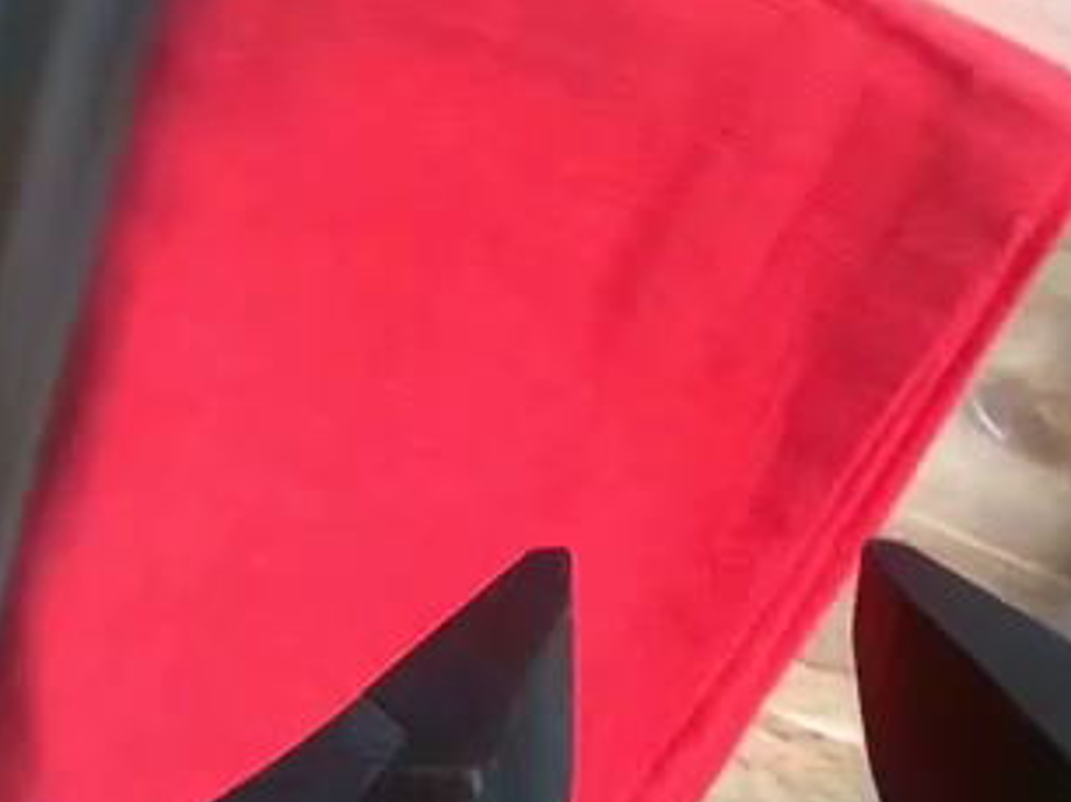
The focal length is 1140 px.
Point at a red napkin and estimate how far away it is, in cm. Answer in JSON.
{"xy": [593, 211], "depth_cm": 15.1}
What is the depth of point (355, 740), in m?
0.067
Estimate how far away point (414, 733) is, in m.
0.068
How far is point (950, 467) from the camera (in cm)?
17.7
